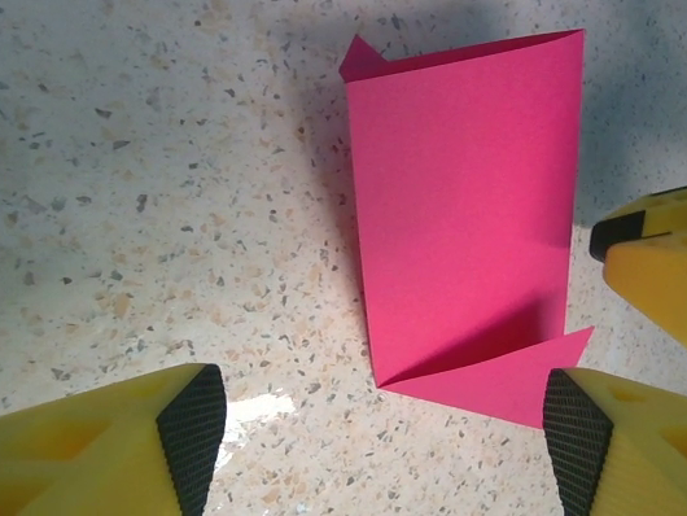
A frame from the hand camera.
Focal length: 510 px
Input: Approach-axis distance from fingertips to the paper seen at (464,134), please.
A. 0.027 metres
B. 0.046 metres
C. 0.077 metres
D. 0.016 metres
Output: C
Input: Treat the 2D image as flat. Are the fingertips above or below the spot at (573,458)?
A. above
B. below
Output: A
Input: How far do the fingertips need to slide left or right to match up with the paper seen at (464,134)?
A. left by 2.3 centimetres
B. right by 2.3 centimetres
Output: B
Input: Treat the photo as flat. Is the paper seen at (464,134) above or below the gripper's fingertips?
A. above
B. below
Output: A
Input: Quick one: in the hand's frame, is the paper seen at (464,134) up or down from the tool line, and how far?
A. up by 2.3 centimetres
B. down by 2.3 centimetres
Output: A
